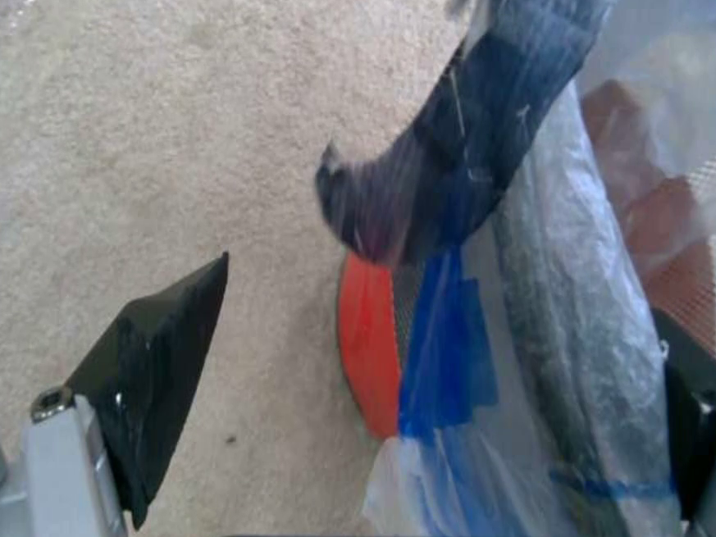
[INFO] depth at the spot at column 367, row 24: 38 centimeters
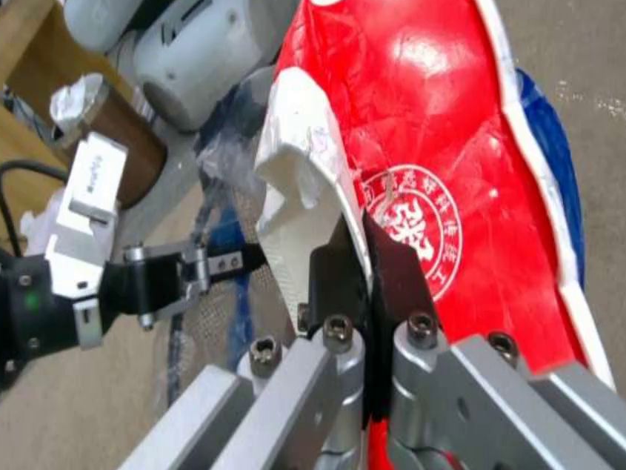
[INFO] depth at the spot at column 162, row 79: 107 centimeters
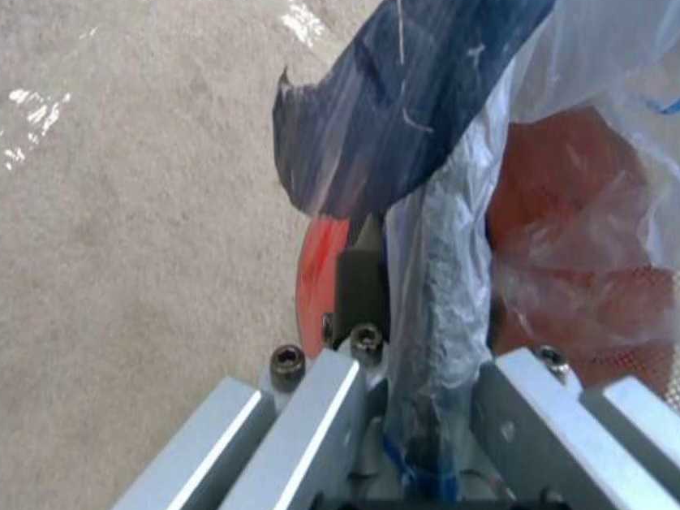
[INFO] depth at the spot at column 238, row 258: 43 centimeters
